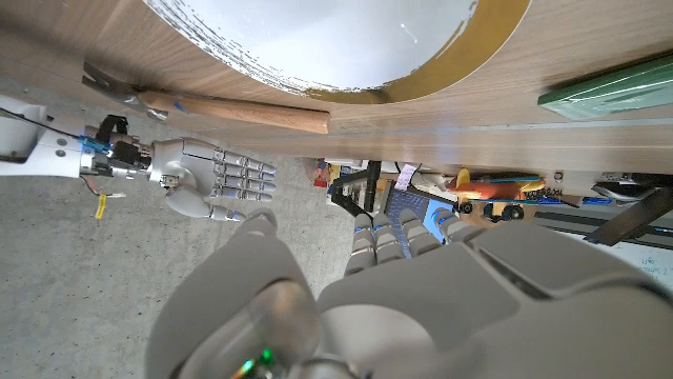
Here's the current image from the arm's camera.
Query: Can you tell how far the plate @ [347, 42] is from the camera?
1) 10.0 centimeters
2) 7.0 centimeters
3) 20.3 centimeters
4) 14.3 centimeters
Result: 3
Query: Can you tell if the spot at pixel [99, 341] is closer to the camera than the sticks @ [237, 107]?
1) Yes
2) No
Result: 2
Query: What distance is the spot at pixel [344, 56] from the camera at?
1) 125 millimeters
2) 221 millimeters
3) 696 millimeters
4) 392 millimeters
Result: 2
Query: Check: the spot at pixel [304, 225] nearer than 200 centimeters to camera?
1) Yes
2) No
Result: 1
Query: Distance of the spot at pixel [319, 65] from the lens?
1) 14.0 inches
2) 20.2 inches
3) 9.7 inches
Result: 3
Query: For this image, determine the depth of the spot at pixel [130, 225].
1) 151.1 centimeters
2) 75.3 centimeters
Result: 2
